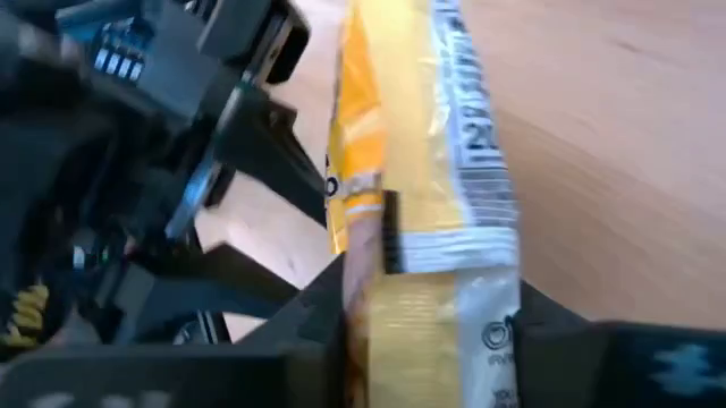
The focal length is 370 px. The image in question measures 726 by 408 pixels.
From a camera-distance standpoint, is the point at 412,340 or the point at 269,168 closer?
the point at 412,340

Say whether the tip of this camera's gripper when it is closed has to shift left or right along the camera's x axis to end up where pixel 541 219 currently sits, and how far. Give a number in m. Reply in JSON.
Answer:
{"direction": "right", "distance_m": 0.054}

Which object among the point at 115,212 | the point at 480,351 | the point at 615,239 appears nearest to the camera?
the point at 480,351

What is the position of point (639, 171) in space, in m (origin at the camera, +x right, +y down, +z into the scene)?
(0.086, -0.010, 0.114)

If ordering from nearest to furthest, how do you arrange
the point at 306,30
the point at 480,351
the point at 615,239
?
the point at 480,351 → the point at 615,239 → the point at 306,30

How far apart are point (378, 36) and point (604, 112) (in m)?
0.09

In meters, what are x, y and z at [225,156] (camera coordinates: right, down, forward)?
(-0.053, -0.018, 0.143)

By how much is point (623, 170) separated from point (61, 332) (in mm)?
211

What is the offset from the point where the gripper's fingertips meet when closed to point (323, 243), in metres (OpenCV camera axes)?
(-0.033, 0.005, 0.112)

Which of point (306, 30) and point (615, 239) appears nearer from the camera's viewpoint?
point (615, 239)

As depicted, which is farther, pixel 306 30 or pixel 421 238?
pixel 306 30

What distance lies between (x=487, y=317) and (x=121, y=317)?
0.475 ft

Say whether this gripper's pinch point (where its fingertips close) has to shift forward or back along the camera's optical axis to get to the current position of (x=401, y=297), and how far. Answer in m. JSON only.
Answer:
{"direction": "back", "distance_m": 0.042}

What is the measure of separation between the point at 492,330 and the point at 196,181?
0.12 meters

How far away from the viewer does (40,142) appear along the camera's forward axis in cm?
10.5

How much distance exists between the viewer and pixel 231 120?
0.14 m

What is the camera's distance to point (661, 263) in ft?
0.35

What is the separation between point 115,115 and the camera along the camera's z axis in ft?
0.40

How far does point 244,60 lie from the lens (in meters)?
0.13

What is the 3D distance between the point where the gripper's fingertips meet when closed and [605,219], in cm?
6.9

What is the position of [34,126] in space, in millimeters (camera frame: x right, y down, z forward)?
(-91, -21, 103)

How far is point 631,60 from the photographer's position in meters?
0.12

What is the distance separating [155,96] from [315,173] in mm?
65

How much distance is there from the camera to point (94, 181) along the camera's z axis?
128 mm

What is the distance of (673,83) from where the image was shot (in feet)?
0.37

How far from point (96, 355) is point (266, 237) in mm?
241

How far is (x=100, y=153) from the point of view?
12.3cm
